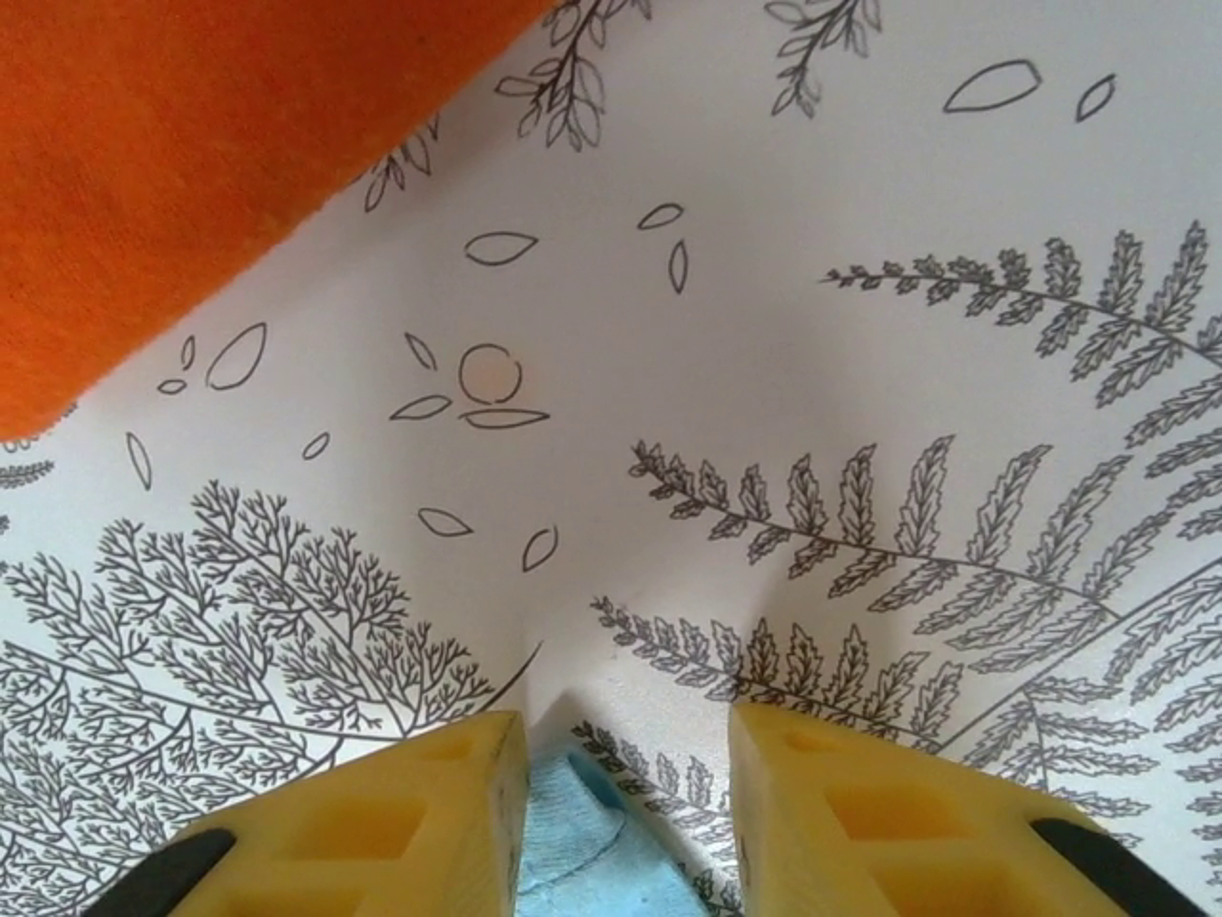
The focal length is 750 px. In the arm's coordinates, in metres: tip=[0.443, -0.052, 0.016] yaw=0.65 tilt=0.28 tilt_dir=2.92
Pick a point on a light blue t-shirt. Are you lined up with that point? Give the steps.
Light blue t-shirt: pixel (583, 841)
Where the gripper would land: (628, 734)
Gap right in the image ≈ -0.006 m
Gap up in the image ≈ -0.014 m
Image right, in the arm's axes = (cos(yaw), sin(yaw)) = (cos(0.65), sin(0.65)) = (0.796, 0.605)
Image up, in the arm's axes = (-sin(yaw), cos(yaw)) = (-0.605, 0.796)
Move = gap right × image right + gap up × image up = -0.006 × (0.796, 0.605) + (-0.014) × (-0.605, 0.796) = (0.004, -0.015) m
New position = tip + move = (0.443, -0.052) + (0.004, -0.015) = (0.447, -0.067) m
Distance to move = √(0.004² + (-0.015)²) = 0.016 m
Lined up (within 0.02 m)? 0.016 < 0.02, so yes
